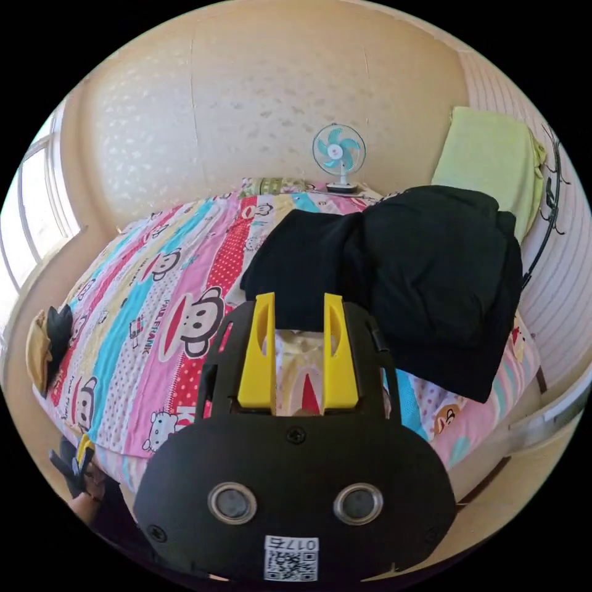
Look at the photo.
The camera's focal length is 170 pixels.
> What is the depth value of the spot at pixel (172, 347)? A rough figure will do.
33 centimetres
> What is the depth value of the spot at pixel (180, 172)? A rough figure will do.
101 centimetres
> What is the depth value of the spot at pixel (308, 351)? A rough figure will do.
31 centimetres
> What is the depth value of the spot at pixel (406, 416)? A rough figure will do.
21 centimetres
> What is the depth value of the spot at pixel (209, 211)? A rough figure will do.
98 centimetres
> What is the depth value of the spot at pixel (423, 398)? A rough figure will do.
22 centimetres
